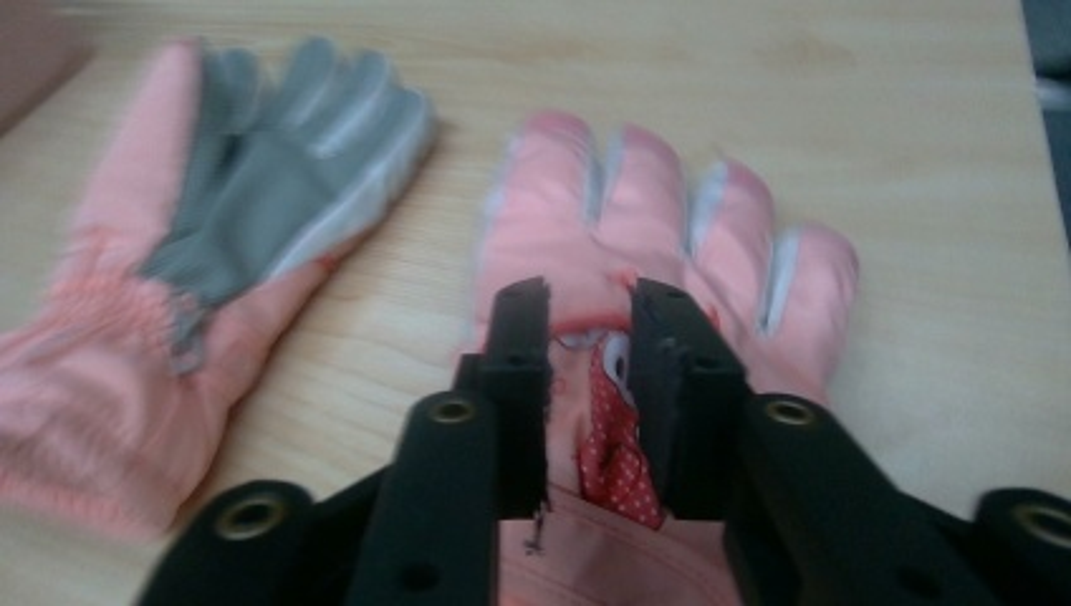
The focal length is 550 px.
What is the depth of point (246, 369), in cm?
18.0
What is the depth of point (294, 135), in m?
0.223
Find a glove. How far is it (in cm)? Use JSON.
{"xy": [251, 175], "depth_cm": 20.4}
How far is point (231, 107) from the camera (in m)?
0.234
